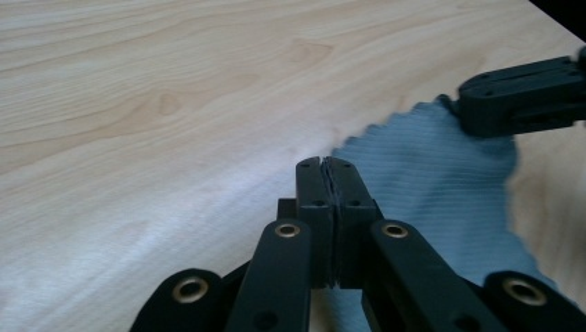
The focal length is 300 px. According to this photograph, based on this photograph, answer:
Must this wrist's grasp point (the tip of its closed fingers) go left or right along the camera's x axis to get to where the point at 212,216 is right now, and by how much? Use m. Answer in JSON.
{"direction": "left", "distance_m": 0.048}

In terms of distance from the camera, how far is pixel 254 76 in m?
0.192

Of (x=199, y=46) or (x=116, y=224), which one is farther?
(x=199, y=46)

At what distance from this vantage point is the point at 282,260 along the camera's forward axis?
0.197ft

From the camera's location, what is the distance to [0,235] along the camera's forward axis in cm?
11.9

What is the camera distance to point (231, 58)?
195mm

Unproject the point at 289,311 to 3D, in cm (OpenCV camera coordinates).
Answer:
(-0.1, 2.4, 4.9)

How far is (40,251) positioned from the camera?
0.119 metres

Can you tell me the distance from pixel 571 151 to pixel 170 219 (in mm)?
282

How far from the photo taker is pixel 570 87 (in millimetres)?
116

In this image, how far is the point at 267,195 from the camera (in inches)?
6.00

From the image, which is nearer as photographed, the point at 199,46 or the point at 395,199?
the point at 395,199

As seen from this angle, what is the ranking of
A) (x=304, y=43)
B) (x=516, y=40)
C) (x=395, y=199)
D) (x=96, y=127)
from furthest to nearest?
1. (x=516, y=40)
2. (x=304, y=43)
3. (x=96, y=127)
4. (x=395, y=199)

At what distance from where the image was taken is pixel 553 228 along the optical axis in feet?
0.600

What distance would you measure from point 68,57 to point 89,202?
9.3cm

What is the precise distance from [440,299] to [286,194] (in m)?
0.109

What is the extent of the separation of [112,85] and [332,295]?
0.157 meters

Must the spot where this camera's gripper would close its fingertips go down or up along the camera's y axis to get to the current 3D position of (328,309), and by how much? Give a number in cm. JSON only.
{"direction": "down", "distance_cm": 4.9}

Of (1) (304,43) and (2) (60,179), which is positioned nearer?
(2) (60,179)

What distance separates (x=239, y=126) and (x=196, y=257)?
75 mm

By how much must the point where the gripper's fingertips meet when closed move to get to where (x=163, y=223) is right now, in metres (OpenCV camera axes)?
(-0.068, 0.018, 0.021)

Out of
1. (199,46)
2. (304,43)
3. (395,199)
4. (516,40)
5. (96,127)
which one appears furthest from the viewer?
(516,40)

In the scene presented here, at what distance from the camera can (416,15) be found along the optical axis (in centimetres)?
27.5

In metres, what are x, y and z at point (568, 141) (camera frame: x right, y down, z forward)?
(0.212, -0.019, 0.230)

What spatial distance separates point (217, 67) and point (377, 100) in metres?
0.109

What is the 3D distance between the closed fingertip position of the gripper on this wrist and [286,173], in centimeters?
5.0

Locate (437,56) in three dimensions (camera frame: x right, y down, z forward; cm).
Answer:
(12.0, -9.2, 24.9)
